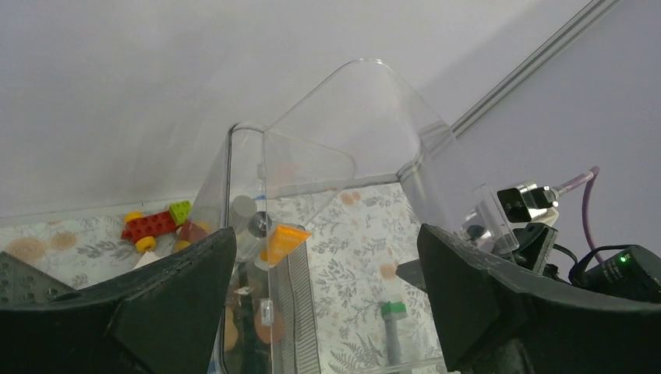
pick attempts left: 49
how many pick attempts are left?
there are 49 pick attempts left.

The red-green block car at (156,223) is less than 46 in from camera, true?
yep

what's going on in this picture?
a gripper with dark fingers and clear plastic pieces is over a leaf-patterned surface with a few colorful objects on it, next to a plain pale wall.

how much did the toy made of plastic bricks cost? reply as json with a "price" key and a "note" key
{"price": null, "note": "can't tell the price from a photo"}

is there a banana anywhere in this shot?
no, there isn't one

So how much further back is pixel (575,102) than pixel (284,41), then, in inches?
roughly 12.8 in

